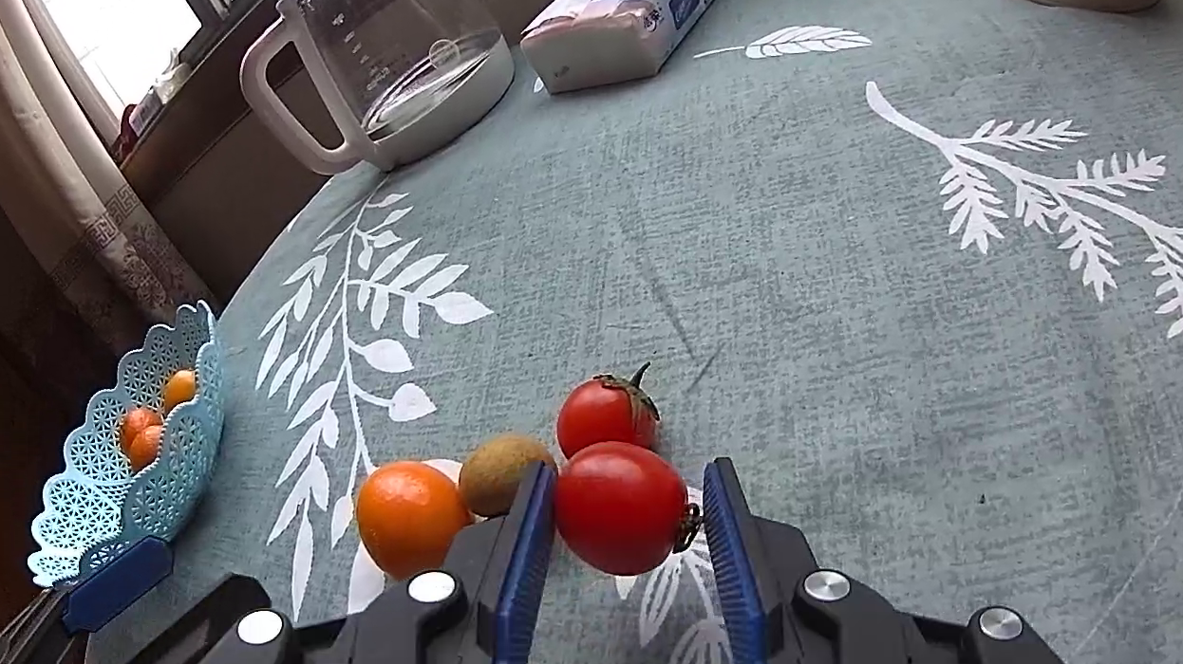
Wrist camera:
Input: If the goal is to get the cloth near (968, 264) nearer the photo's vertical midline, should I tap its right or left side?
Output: Right.
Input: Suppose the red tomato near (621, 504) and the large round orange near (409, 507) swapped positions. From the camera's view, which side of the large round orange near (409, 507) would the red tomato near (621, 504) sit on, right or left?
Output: Left.
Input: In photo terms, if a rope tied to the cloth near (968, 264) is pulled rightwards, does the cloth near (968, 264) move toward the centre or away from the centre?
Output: Away from the centre.
